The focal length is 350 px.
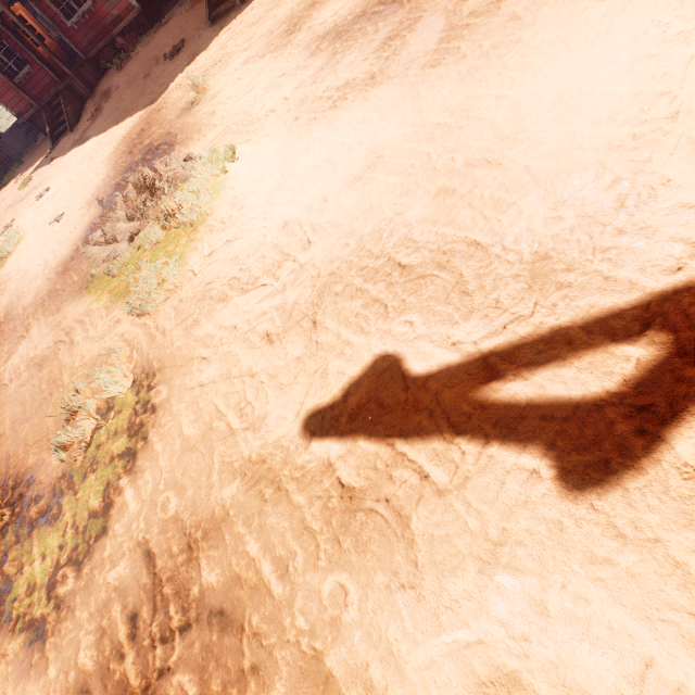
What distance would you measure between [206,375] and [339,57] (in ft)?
14.3

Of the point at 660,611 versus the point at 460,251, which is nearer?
the point at 660,611

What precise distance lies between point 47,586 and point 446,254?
3.68 meters

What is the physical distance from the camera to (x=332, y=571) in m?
1.66

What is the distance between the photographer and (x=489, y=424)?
5.29 ft

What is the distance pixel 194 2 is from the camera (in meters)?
10.7

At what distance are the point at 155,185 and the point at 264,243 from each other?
2474mm

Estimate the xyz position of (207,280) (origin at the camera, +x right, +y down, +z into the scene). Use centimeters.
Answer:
(-136, -65, 339)

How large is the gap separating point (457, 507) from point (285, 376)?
1334 mm

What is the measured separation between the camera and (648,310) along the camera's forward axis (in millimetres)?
1532

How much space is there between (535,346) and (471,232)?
0.88m

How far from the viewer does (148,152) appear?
6500 millimetres

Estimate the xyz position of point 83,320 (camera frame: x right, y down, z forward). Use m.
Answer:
(-3.31, -0.33, 4.35)

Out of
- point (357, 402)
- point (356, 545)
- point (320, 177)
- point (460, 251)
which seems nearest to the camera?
point (356, 545)

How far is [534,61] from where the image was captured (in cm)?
260

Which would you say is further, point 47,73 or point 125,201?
point 47,73

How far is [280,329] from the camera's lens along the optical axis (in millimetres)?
2580

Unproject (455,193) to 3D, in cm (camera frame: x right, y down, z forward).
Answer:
(74, -106, 239)

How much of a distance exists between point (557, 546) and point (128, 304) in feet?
13.9

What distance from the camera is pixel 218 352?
2830mm

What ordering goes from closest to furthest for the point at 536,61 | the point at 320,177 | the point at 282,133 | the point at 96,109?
1. the point at 536,61
2. the point at 320,177
3. the point at 282,133
4. the point at 96,109

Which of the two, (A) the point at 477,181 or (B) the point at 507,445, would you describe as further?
(A) the point at 477,181

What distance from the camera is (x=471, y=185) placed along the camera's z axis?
7.78 ft
